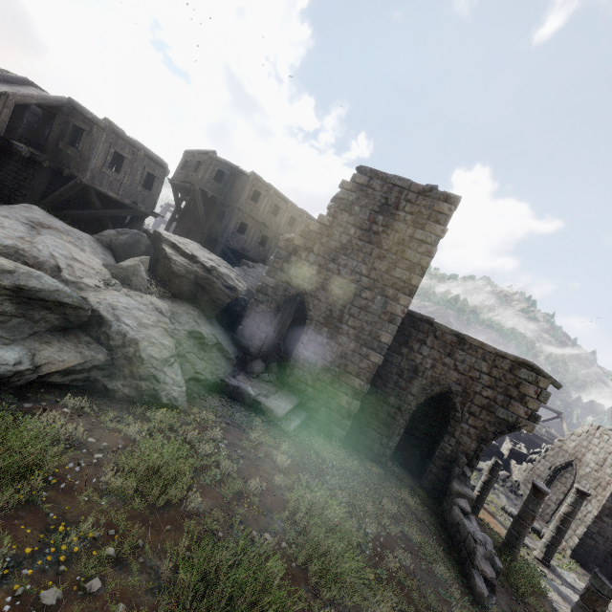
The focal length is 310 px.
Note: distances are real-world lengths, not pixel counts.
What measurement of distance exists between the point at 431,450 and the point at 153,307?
13850mm

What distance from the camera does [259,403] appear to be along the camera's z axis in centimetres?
1056

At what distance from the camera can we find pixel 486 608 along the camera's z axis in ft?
25.3

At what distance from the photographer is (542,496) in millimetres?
11242

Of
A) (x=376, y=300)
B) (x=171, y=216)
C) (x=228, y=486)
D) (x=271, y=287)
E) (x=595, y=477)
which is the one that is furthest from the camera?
(x=171, y=216)

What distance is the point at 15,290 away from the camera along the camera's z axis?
621 cm

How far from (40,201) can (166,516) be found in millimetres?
17028

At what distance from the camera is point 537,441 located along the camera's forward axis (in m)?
30.8

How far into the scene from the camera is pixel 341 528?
658cm

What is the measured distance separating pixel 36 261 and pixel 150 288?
141 inches

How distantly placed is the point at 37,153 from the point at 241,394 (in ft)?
47.9

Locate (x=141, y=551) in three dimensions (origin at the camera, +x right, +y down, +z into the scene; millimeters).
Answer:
(-2203, 3275, 4086)

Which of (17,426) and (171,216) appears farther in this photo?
(171,216)

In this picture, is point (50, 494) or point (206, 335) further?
point (206, 335)

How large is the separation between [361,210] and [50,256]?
10.3 metres

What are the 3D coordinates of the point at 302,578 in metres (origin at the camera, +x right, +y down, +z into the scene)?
(-0.06, 4.50, 5.06)

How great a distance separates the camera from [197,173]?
23312 mm

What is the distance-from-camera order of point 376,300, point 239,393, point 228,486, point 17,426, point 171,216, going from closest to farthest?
point 17,426, point 228,486, point 239,393, point 376,300, point 171,216

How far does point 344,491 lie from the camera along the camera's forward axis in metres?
8.31

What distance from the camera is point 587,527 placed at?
16016mm

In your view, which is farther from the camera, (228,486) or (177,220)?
(177,220)

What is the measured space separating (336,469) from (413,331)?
244 inches

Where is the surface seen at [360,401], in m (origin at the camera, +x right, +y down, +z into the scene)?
(2.34, 4.05, 13.04)
